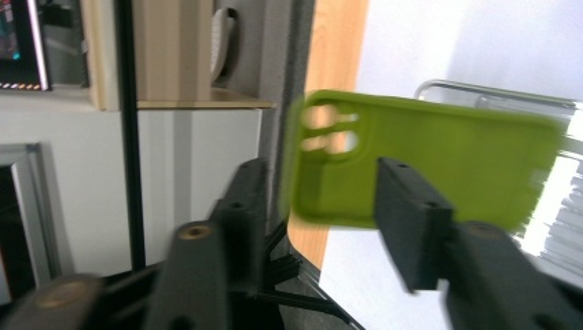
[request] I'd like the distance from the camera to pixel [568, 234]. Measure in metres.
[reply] 0.174 m
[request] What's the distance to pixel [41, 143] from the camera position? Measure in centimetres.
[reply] 94.7 cm
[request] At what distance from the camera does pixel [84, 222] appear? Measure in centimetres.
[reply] 108.5 cm
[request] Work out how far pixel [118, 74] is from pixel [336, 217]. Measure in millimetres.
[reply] 829 mm
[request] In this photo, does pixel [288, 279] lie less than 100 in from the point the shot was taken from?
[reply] Yes
